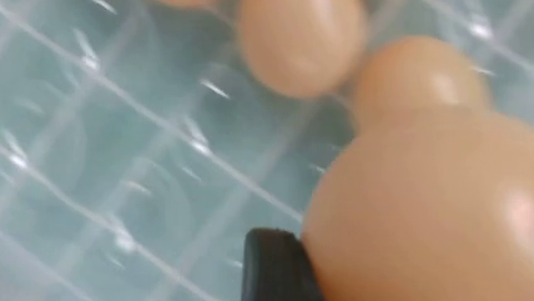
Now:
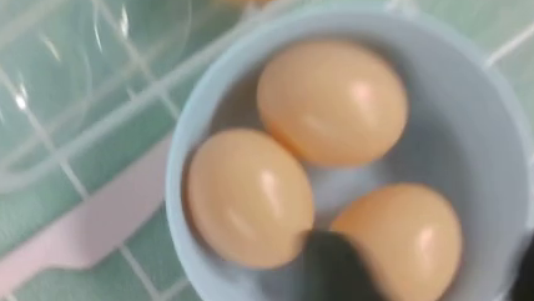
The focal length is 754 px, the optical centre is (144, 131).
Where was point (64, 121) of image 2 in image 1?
out of view
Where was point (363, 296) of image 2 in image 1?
on the gripper
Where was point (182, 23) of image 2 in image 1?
hidden
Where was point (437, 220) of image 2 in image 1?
out of view
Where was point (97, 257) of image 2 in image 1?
out of view
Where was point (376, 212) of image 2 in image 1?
out of view
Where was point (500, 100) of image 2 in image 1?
out of view
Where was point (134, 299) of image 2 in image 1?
out of view
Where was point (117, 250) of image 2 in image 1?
out of view
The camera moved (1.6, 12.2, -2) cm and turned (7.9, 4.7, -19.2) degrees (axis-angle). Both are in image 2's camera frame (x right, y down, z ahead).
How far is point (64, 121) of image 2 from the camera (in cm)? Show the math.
Same point in image 1: out of view, so can't triangulate
Estimated depth ~ 29.3 cm
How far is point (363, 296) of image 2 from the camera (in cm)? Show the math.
Same point in image 1: it moves with the camera, so can't triangulate
Estimated depth ~ 9.1 cm
